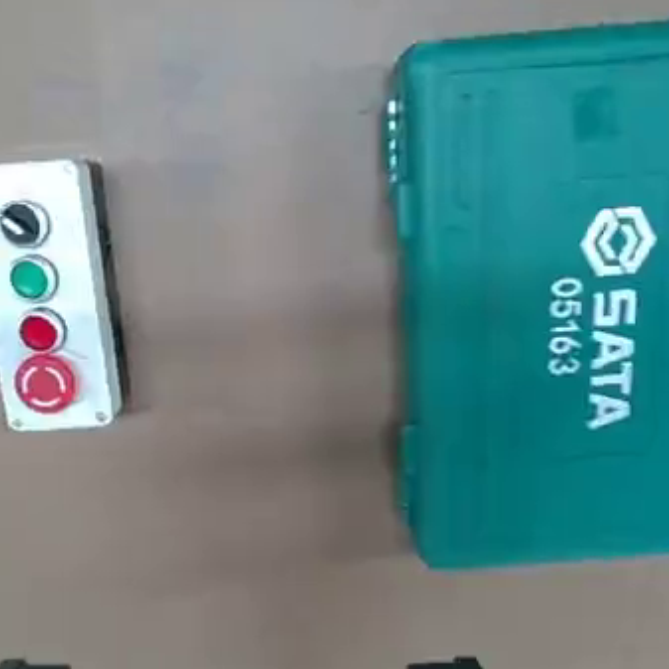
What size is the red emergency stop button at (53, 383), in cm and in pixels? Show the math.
Physical span ≈ 3.8 cm
Opposite edges: (14, 383), (76, 383)
Apparent span = 76 - 14 = 62 px
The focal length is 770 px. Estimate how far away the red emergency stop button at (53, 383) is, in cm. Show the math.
Depth = focal length × physical span / apparent span = 770 × 3.8 / 62 = 47.2 cm
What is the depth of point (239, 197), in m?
0.530
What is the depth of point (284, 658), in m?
0.653
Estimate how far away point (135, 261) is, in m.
0.544
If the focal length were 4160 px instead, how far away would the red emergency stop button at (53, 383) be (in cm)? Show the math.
Depth = focal length × physical span / apparent span = 4160 × 3.8 / 62 = 255.0 cm
